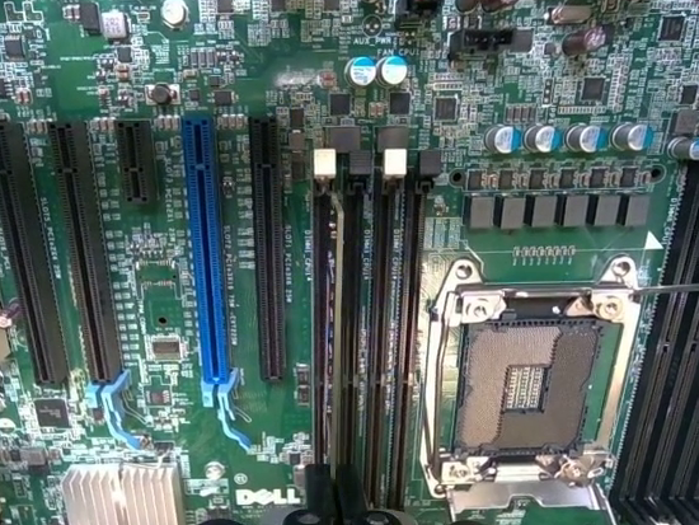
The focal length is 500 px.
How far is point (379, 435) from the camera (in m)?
0.195
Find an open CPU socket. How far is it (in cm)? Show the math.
Position in the image: (528, 376)
Endpoints: (425, 377), (625, 374)
Apparent size = √((625 - 425)² + (377 - 374)²) = 200 px
True size ≈ 7.8 cm
Distance = focal length × true size / apparent size = 500 × 7.8 / 200 = 19.5 cm
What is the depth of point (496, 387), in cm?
18.9
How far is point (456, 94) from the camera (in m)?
0.156
